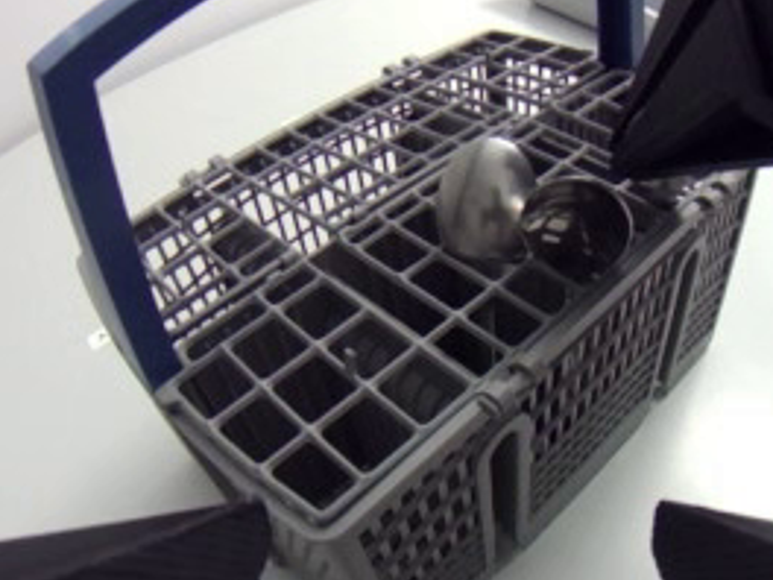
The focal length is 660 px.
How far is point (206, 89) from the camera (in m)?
0.554
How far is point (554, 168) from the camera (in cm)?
20.8
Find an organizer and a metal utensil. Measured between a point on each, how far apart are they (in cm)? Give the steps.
Organizer: at (402, 388), depth: about 16.1 cm
Metal utensil: at (484, 186), depth: about 17.1 cm
Gap in the image plane: about 5.6 cm
Depth gap = 17.1 - 16.1 = 1.0 cm
Straight-line distance = sqrt(gap in the image plane^2 + depth gap^2) = sqrt(5.6^2 + 1.0^2) = 5.7 cm
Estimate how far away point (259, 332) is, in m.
0.168
